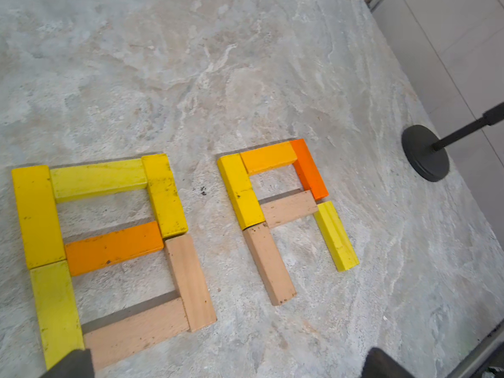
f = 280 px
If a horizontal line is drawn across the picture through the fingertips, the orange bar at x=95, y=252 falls above it.
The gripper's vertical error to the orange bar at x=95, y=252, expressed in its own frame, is 73 mm down.
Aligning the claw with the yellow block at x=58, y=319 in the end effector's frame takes 138 mm left and 102 mm down.
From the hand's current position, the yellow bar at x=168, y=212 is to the left.
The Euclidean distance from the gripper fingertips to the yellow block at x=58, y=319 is 201 mm.
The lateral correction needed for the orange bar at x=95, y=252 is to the left.
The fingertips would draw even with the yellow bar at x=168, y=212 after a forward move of 201 mm.
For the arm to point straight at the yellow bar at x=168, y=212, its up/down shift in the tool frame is 62 mm down.
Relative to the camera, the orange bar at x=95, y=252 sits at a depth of 263 mm.
